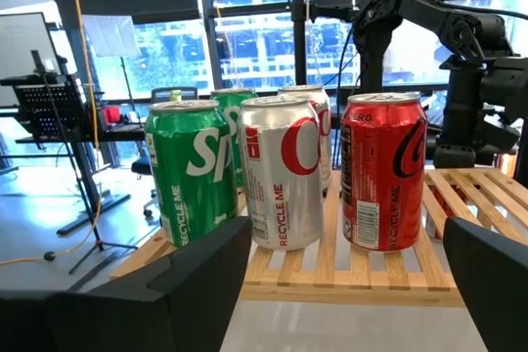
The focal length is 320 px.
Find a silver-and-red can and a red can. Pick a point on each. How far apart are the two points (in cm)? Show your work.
Silver-and-red can: pixel (277, 122), depth ≈ 22.7 cm
Red can: pixel (383, 121), depth ≈ 21.8 cm
Offset in the image plane ≈ 7.4 cm
Depth offset = 22.7 − 21.8 = 0.9 cm
Distance = √(offset in the image plane² + depth offset²) = √(7.4² + 0.9²) = 7.5 cm
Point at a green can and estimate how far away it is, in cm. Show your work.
Position in the image: (188, 130)
Edges: (155, 177), (232, 163)
Size in the image = √((232 − 155)² + (177 − 163)²) = 78 px
Physical size ≈ 5.9 cm
Distance = focal length × physical size ÷ size in the image = 320 × 5.9 ÷ 78 = 24.2 cm
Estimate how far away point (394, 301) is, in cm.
22.9
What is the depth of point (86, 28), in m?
3.034
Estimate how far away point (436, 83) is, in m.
2.665
